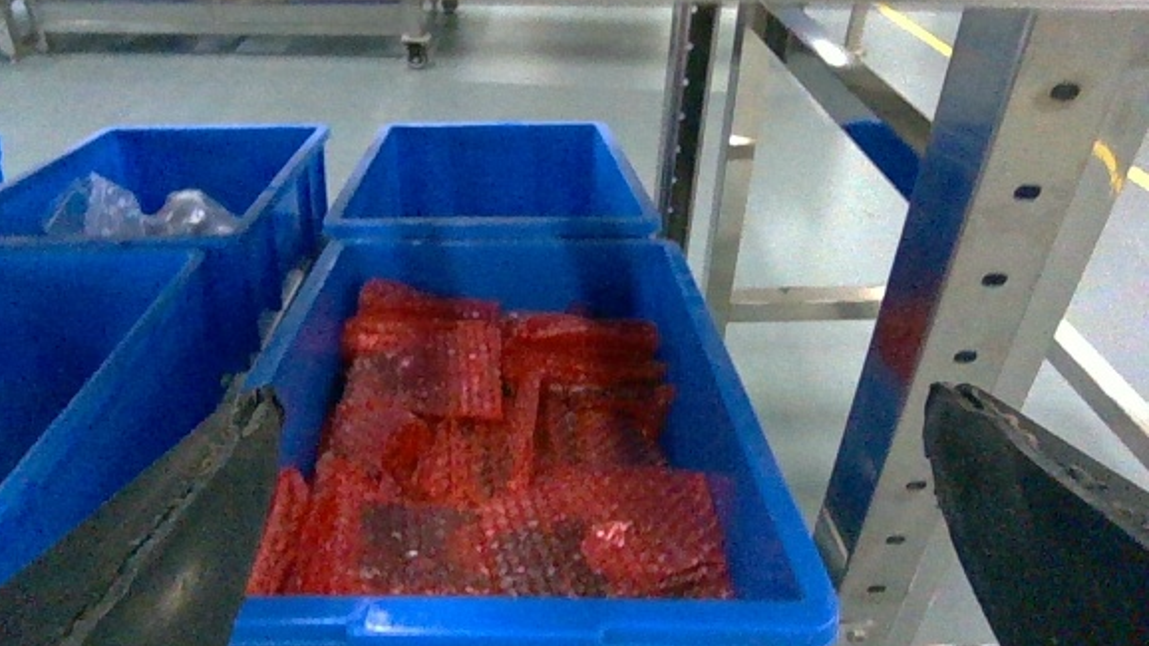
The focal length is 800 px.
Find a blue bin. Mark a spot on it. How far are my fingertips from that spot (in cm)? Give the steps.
Where the fingertips would meet: at (597, 420), depth ~ 10.1 cm
Blue bin: at (430, 181), depth ~ 124.5 cm
Forward = object depth - fingertip depth = 124.5 - 10.1 = 114.4 cm
Right of the fingertips ~ -16.0 cm
Down from the fingertips ~ -11.4 cm
Distance = sqrt(forward**2 + right**2 + down**2) = sqrt(114.4**2 + (-16.0)**2 + (-11.4)**2) = 116.1 cm
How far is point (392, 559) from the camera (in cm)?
48.1
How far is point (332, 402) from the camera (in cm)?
70.6
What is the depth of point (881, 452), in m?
0.46
